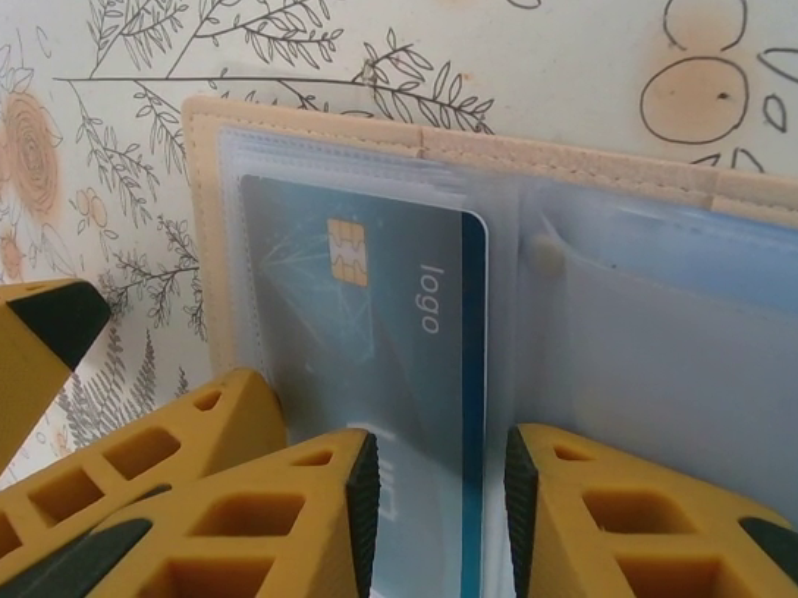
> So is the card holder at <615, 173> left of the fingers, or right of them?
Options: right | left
right
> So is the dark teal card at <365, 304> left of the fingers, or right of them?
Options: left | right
left
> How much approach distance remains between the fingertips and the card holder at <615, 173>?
7 millimeters
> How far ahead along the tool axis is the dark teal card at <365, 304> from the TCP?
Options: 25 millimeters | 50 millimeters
25 millimeters
